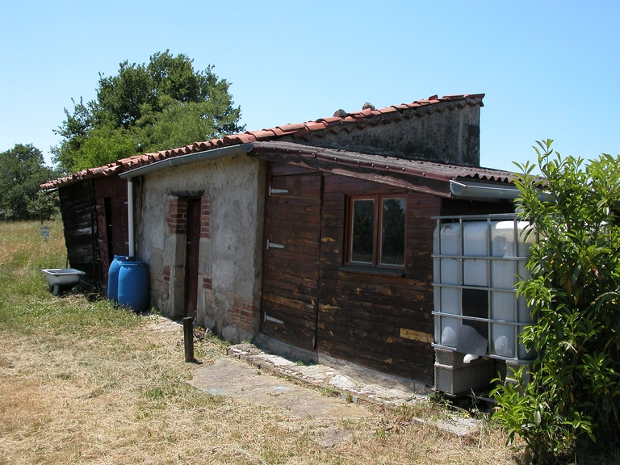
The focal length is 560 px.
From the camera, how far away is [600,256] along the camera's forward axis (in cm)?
355

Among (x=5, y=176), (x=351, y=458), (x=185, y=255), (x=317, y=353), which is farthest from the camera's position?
(x=5, y=176)

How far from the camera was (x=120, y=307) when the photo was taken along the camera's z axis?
384 inches

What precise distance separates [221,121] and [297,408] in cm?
2202

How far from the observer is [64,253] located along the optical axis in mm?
15789

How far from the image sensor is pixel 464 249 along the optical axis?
15.0ft

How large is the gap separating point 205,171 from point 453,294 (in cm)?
485

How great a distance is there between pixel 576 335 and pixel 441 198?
177 cm

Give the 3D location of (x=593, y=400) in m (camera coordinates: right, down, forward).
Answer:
(1.82, 1.08, 3.60)

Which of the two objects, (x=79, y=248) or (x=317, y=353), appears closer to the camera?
(x=317, y=353)

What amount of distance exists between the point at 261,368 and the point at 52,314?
4.76 m

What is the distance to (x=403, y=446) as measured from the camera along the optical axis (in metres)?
4.05

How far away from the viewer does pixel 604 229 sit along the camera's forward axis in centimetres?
366

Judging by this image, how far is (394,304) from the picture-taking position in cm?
532

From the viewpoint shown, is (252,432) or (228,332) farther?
(228,332)

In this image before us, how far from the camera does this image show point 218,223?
315 inches

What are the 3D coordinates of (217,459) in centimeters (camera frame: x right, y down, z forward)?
(-65, 160, 395)

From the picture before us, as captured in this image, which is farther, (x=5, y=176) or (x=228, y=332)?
(x=5, y=176)

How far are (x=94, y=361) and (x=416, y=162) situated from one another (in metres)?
4.55

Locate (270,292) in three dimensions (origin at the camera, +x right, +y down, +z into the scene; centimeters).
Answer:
(-51, 76, 711)

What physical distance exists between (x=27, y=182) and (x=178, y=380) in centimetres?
3732

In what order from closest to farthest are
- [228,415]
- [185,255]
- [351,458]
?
1. [351,458]
2. [228,415]
3. [185,255]

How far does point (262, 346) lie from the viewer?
7.12 meters
